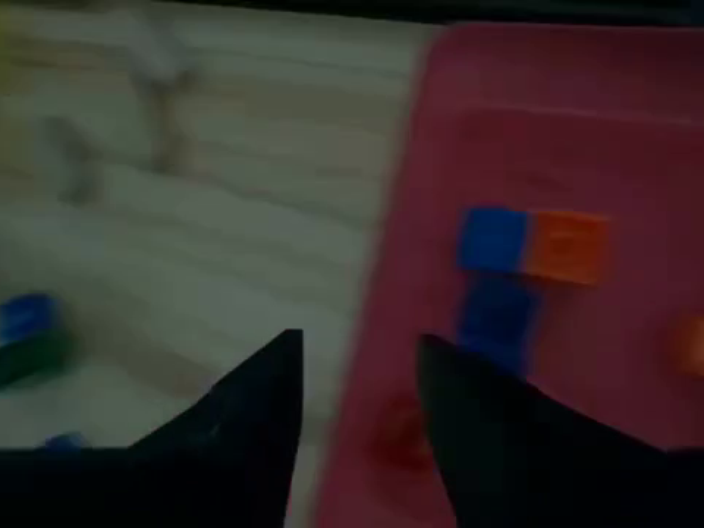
1. Is the width of the small blue brick at (496, 226) over 2 centimeters?
yes
2. Relative to the small orange brick at (568, 235), how far left/right, up/down and forward/back is the small blue brick at (496, 226), using the camera's directions? No need to be exact.
left by 3 centimeters, up by 1 centimeter, forward by 1 centimeter
